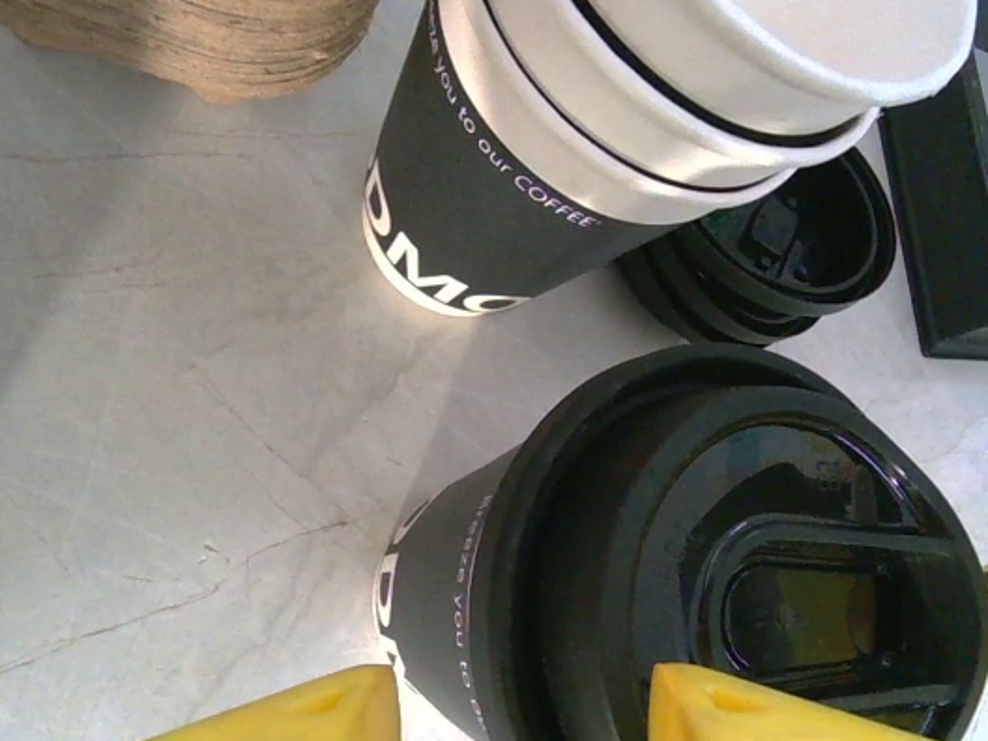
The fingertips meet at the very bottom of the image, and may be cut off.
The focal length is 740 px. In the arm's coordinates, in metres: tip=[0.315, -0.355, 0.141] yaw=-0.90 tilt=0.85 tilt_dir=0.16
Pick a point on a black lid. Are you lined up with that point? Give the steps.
Black lid: at (755, 594)
Where the gripper would land, going straight down: (491, 699)
Offset right in the image ≈ 0.039 m
Offset up in the image ≈ 0.014 m
Image right, in the arm's axes = (cos(yaw), sin(yaw)) = (cos(-0.90), sin(-0.90)) = (0.622, -0.783)
Image up, in the arm's axes = (-sin(yaw), cos(yaw)) = (0.783, 0.622)
Move = offset right × image right + offset up × image up = 0.039 × (0.622, -0.783) + 0.014 × (0.783, 0.622) = (0.035, -0.022) m
Goal = tip + move = (0.315, -0.355) + (0.035, -0.022) = (0.350, -0.377) m
Length of the move = √(0.035² + (-0.022)²) = 0.041 m
Lined up (within 0.02 m)? 0.041 ≥ 0.02, so no
